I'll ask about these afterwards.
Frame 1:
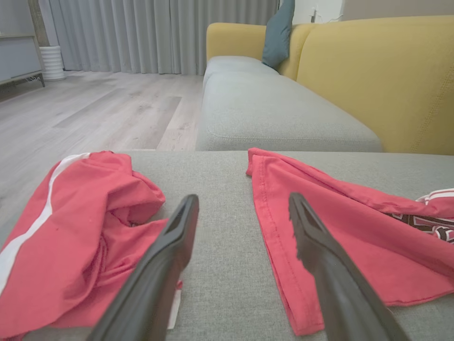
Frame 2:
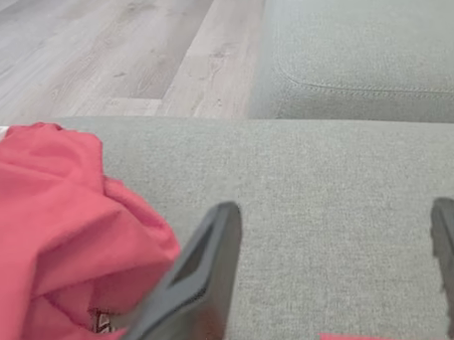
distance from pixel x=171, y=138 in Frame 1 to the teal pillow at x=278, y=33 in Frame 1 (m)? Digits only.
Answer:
1.1
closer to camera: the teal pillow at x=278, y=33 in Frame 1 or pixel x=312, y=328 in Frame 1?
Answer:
pixel x=312, y=328 in Frame 1
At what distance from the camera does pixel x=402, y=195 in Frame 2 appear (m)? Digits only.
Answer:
0.3
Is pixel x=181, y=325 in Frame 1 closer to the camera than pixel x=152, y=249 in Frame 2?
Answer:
Yes.
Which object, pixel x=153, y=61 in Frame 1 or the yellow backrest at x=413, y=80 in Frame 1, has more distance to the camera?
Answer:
pixel x=153, y=61 in Frame 1
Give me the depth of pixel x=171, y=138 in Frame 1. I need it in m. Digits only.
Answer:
1.5
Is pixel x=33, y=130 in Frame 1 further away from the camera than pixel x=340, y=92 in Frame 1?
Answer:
Yes.
